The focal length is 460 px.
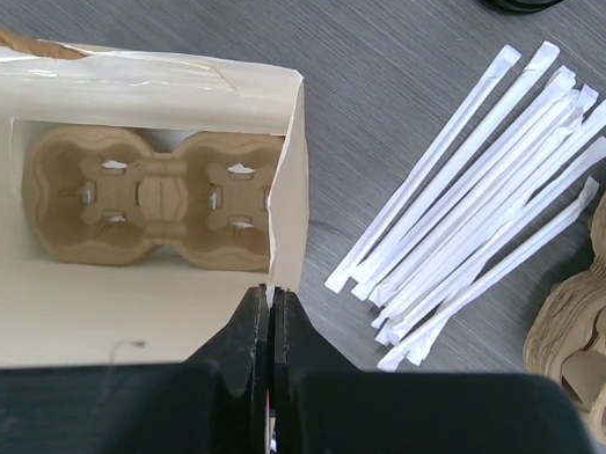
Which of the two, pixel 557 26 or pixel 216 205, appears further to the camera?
pixel 557 26

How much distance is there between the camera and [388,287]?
0.394 m

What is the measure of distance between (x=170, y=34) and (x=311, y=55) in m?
0.113

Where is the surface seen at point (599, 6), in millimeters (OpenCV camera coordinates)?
(228, -169, 363)

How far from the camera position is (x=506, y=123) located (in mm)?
376

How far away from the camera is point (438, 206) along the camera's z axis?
0.384 metres

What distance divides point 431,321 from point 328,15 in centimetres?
26.6

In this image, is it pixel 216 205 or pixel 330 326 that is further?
pixel 330 326

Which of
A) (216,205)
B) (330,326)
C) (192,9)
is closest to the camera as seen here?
(216,205)

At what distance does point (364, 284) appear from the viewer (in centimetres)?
39.8

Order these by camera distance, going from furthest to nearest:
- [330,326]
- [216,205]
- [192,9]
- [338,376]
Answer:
[330,326] > [192,9] > [216,205] > [338,376]

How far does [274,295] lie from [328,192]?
0.261 metres

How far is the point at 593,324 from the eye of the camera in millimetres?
326

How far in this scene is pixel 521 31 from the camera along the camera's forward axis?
0.365 meters

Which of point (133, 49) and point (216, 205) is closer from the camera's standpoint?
point (216, 205)

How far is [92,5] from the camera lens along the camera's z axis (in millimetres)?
358

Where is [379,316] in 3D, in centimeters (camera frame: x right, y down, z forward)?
(6.7, 8.0, 40.2)

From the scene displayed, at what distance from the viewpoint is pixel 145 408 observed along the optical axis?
0.032 meters

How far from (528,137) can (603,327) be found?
15.3 cm

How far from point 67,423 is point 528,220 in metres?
0.409

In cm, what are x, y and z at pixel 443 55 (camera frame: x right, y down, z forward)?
(11.1, -13.6, 36.7)

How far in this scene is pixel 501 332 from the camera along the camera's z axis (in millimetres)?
408

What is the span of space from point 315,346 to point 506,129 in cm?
34.4
